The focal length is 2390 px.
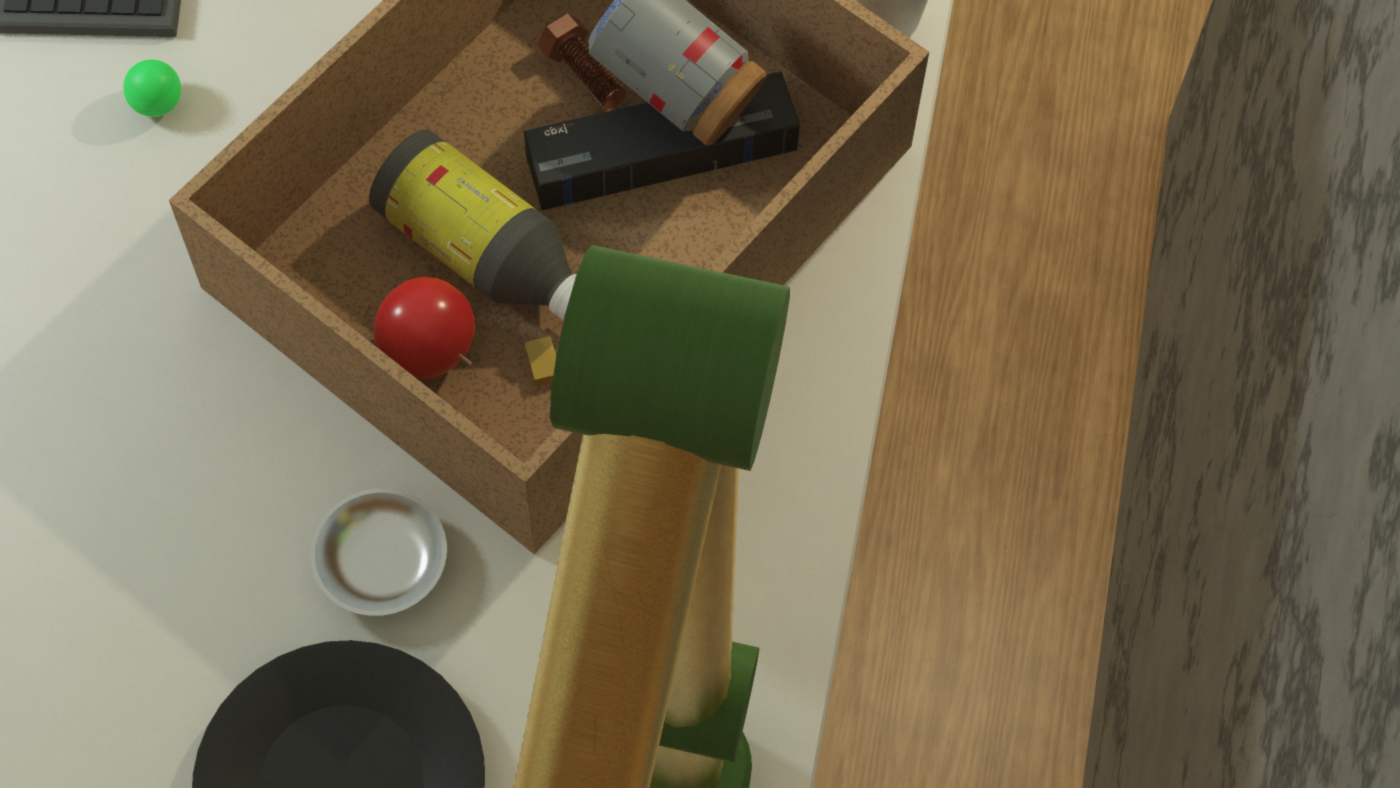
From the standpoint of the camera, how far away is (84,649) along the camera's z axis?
150.6cm

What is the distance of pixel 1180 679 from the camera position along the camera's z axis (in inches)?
76.16

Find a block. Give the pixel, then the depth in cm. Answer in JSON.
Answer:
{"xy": [541, 360], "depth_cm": 158.2}

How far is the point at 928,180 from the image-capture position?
274.3cm

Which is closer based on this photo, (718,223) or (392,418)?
(392,418)

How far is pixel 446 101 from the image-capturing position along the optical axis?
5.505 ft

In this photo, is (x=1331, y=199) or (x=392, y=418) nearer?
(x=392, y=418)

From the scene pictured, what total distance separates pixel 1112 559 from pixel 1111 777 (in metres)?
0.361

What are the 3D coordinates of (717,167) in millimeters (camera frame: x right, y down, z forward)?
(12, -157, 1656)

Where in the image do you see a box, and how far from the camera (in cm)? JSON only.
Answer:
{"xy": [651, 147], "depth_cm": 162.4}

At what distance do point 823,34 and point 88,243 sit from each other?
1.709 feet

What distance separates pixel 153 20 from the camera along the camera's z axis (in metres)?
1.689

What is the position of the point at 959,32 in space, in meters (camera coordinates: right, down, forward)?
(0.308, -0.429, 2.829)

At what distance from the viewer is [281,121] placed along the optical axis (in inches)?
60.80

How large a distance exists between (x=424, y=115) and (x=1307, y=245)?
0.638m

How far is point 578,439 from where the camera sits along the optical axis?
1464mm

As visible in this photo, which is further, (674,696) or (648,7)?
(648,7)

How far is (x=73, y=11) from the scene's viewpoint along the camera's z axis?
66.44 inches

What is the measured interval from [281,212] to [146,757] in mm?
382
